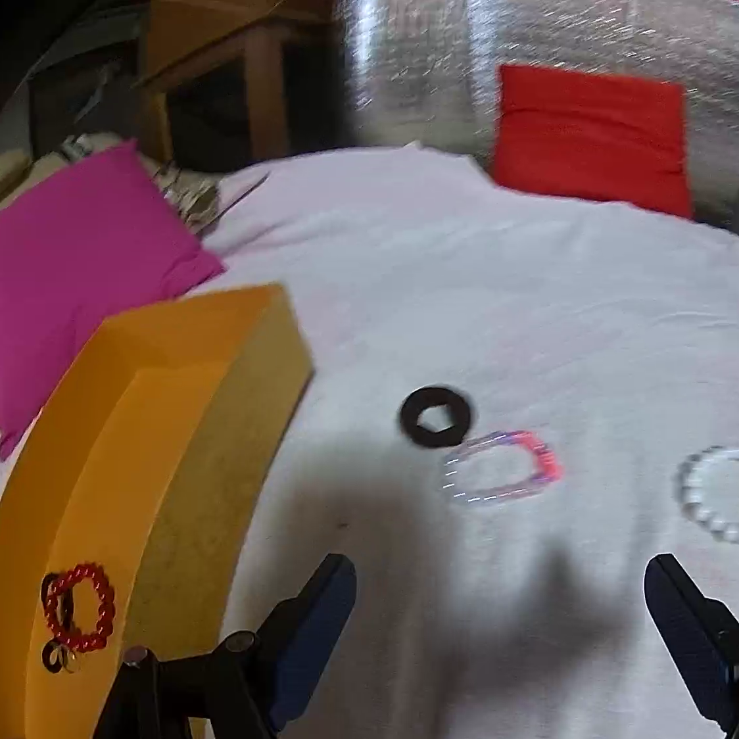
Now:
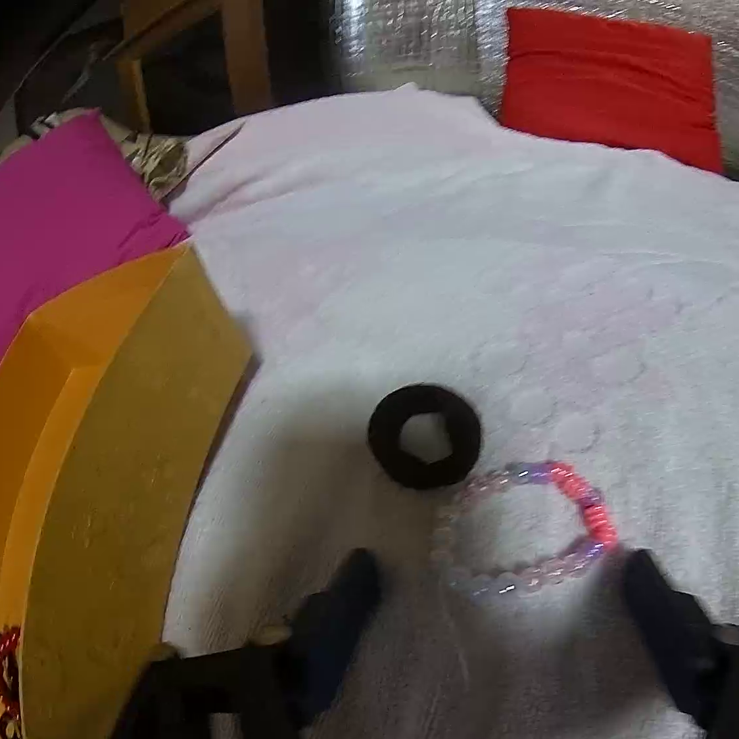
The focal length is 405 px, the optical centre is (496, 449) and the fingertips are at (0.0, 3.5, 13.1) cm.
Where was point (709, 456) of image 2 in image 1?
[629, 429]
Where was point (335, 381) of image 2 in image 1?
[373, 384]
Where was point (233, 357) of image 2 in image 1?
[302, 366]
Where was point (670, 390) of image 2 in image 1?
[604, 388]
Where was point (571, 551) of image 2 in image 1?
[530, 481]
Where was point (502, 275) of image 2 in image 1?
[489, 315]
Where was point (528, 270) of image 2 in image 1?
[508, 311]
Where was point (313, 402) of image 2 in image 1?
[358, 397]
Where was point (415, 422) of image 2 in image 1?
[430, 410]
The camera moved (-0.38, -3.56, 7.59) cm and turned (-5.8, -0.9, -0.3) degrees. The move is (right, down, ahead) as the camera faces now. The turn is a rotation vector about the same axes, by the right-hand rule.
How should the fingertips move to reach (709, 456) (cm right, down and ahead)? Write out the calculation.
Same point in image 1: (629, 429)
Lens distortion: too large to triangulate
Depth by eye ≈ 14.0 cm
Right of the camera ≈ 8.1 cm
Down from the camera ≈ 0.3 cm
From the fingertips = (right, down, depth) − fingertips = (8.1, 0.3, 14.0) − (0.0, 3.5, 13.1) = (8.1, -3.2, 0.9) cm
Between the fingers? no
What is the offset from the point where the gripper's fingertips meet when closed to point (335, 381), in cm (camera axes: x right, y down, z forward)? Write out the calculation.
Same point in image 1: (373, 384)
Lens distortion: too large to triangulate
Depth by eye ≈ 15.9 cm
Right of the camera ≈ -6.8 cm
Down from the camera ≈ -2.9 cm
From the fingertips = (right, down, depth) − fingertips = (-6.8, -2.9, 15.9) − (0.0, 3.5, 13.1) = (-6.8, -6.4, 2.8) cm
Between the fingers? no
